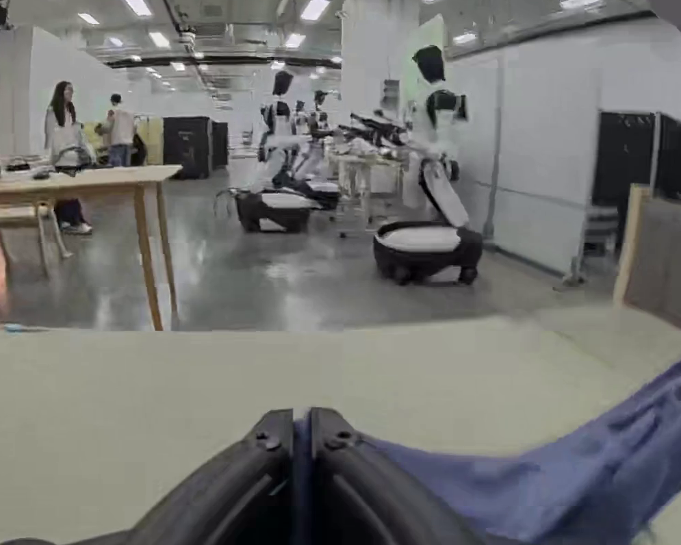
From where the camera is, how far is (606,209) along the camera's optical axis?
3.385 meters

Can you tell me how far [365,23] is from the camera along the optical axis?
5.029 metres

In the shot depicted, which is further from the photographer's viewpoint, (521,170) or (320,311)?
(521,170)

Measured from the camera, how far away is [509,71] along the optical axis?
2.767 m

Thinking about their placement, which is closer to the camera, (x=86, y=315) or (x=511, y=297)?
(x=86, y=315)

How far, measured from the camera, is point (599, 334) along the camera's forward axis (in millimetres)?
872

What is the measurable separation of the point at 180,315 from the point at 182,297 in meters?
0.240

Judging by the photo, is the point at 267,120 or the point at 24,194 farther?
the point at 267,120

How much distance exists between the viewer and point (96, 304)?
1.967 meters

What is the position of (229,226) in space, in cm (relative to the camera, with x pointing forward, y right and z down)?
(381.6, -112.3, -45.8)

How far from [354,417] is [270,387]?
0.163 m

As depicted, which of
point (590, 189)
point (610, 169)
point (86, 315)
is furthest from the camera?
point (610, 169)

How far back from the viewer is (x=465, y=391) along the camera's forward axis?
0.672 metres

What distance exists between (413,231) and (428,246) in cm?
15.8

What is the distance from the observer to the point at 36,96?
453.2 centimetres

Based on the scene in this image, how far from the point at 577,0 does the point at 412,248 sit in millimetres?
7845

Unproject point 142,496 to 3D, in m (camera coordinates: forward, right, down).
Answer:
(0.394, -0.239, 0.286)

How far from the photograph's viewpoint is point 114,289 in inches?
86.03

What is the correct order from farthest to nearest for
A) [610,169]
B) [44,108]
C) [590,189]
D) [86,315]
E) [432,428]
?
[44,108] → [610,169] → [590,189] → [86,315] → [432,428]

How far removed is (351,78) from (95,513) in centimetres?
604.7

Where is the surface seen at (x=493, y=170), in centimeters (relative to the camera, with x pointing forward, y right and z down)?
(317.4, 134.8, -86.9)

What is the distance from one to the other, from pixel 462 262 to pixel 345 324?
935 mm

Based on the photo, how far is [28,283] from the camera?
2.113 m
